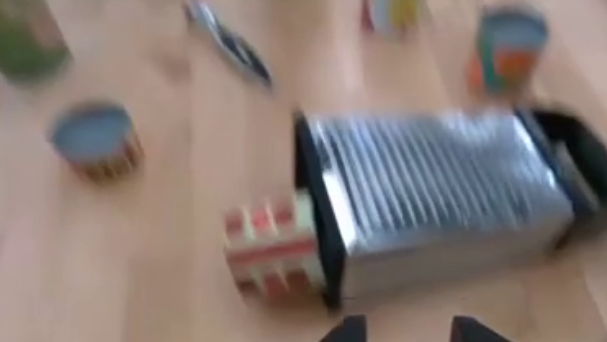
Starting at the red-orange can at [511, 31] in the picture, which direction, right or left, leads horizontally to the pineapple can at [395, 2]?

left

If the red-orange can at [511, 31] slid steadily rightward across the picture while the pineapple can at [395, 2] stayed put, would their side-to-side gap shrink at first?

no

